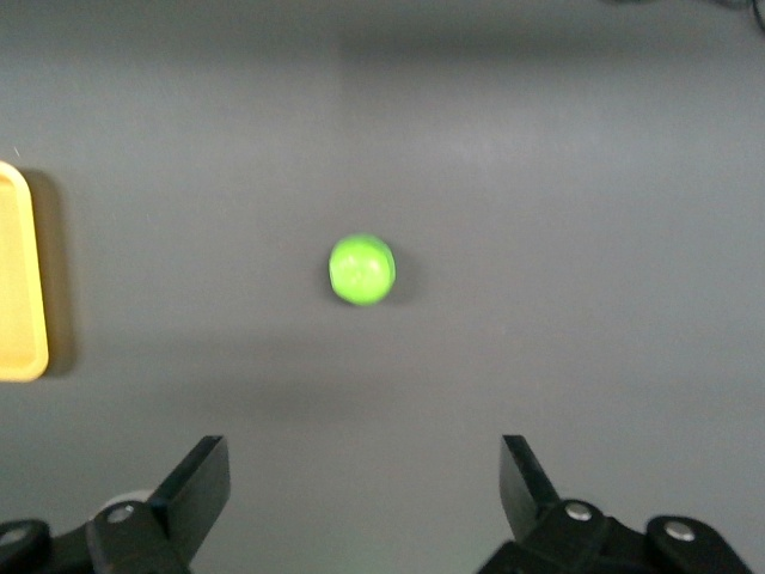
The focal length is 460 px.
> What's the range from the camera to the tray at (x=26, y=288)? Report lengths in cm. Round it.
approx. 58 cm
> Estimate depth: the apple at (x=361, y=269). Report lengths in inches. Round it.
approx. 20 in
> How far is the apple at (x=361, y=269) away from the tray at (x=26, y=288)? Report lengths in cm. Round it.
approx. 44 cm
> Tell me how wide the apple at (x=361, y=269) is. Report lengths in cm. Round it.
approx. 8 cm
